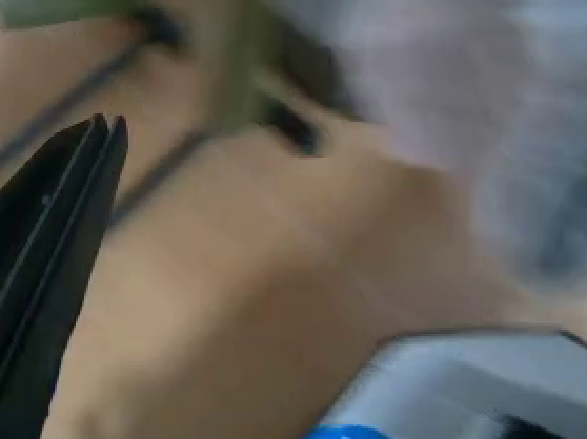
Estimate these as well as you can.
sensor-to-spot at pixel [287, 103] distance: 92 centimetres
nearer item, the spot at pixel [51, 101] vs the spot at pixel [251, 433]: The spot at pixel [251, 433]
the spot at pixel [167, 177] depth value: 88 centimetres
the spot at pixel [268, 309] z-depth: 84 centimetres
